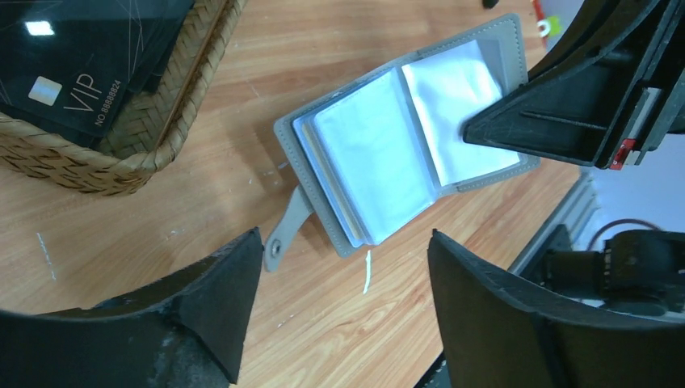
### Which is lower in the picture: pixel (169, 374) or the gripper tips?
pixel (169, 374)

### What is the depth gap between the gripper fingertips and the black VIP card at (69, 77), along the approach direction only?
about 0.060 meters

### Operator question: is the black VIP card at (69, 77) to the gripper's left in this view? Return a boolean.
true

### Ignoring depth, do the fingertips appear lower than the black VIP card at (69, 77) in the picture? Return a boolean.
true

